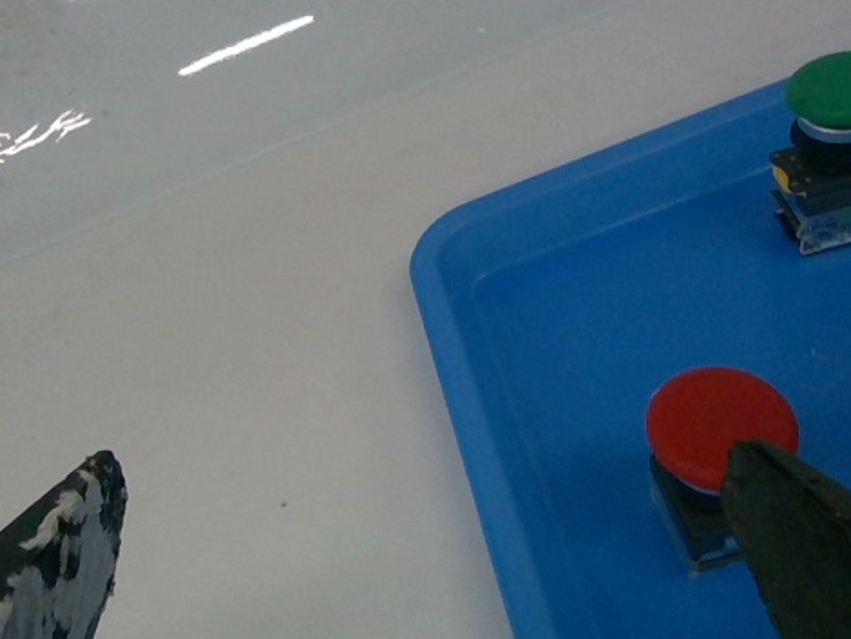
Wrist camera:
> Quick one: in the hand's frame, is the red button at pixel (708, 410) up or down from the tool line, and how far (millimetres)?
54 mm down
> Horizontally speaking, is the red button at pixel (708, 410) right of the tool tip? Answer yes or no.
yes
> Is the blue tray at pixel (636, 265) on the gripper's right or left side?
right
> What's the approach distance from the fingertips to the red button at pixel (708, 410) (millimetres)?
82 mm
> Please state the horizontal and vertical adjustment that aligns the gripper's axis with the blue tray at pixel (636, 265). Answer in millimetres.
116 mm right; 80 mm down
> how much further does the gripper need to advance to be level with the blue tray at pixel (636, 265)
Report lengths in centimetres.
22 cm
